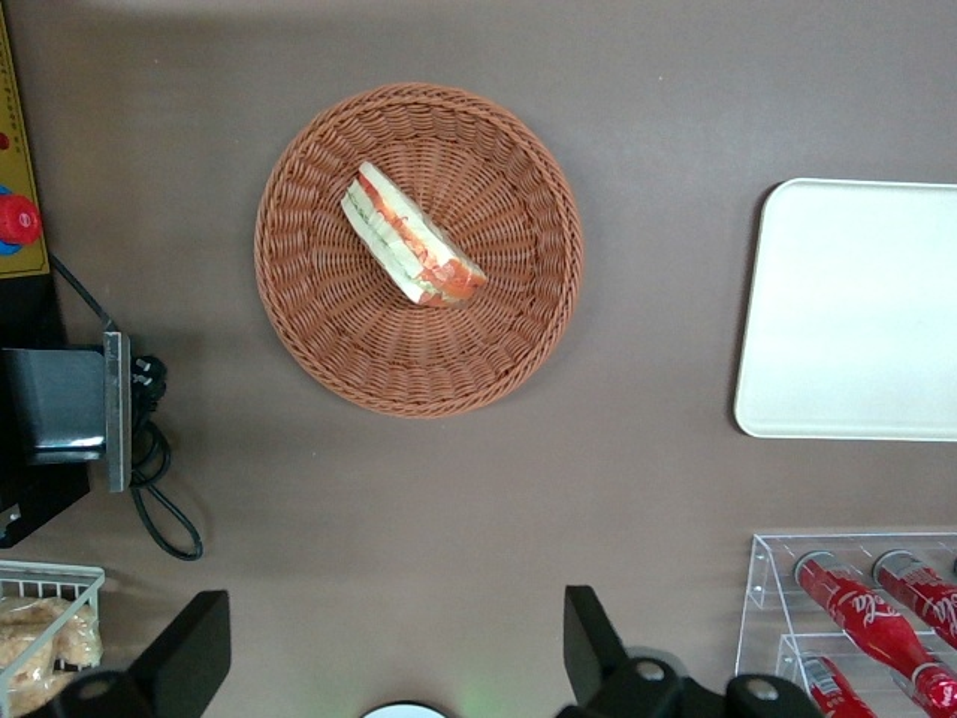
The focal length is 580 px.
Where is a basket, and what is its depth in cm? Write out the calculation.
Position in the image: (320, 346)
Edge pixels: (418, 84), (418, 418)
Apparent size = 418 - 84 = 334 px
Physical size ≈ 29.6 cm
Depth = focal length · physical size / apparent size = 580 · 29.6 / 334 = 51.4 cm
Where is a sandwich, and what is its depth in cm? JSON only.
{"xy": [410, 237], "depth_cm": 49.2}
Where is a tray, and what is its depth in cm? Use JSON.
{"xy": [859, 307], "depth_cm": 59.8}
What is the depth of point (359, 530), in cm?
64.0
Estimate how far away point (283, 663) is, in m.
0.68
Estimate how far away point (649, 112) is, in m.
0.55
